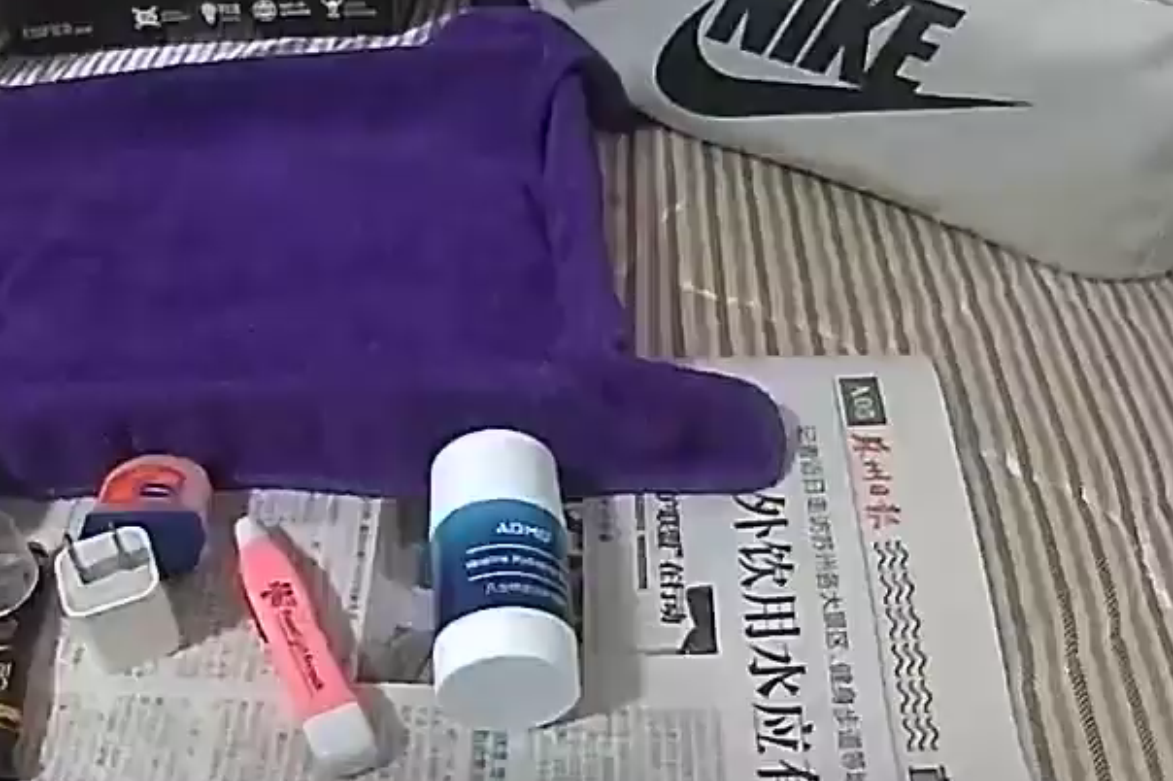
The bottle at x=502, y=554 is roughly 3.4 cm across.
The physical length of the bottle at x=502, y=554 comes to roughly 8.1 cm.
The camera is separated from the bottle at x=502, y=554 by 29.7 cm.
